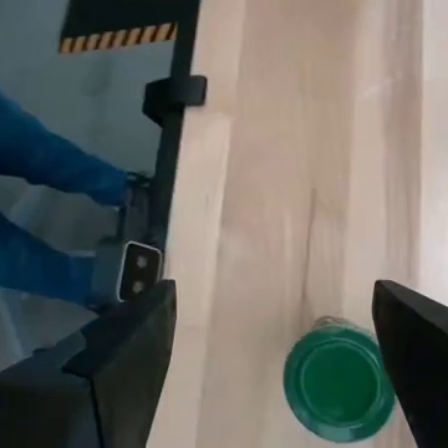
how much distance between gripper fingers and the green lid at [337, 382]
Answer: 7.3 cm
